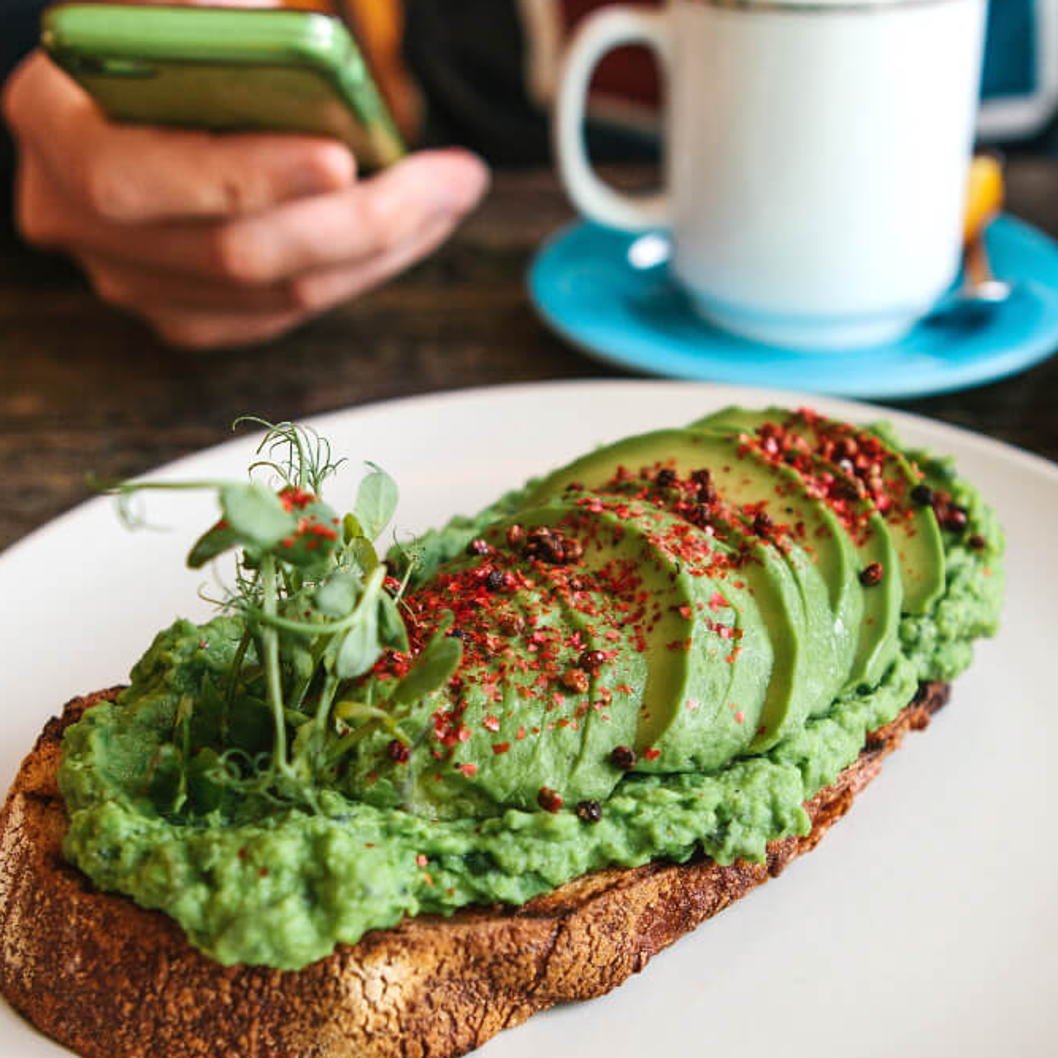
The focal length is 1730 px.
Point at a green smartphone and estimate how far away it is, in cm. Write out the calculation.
Location: (226, 73)
Opposite edges: (40, 37), (391, 113)
Apparent size = sqrt((391 - 40)^2 + (113 - 37)^2) = 359 px
Actual size: about 8.6 cm
Depth = focal length * actual size / apparent size = 1730 * 8.6 / 359 = 41.4 cm
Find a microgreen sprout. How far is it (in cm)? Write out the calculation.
Location: (308, 606)
Opposite edges: (264, 424), (345, 757)
Apparent size = sqrt((345 - 264)^2 + (757 - 424)^2) = 343 px
Actual size: about 5.8 cm
Depth = focal length * actual size / apparent size = 1730 * 5.8 / 343 = 29.3 cm
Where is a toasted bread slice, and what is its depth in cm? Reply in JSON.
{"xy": [348, 990], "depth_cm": 28.0}
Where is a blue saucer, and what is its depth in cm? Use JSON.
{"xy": [890, 370], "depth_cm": 48.4}
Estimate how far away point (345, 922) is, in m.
0.274
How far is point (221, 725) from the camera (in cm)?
30.7
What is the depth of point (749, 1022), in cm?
29.7
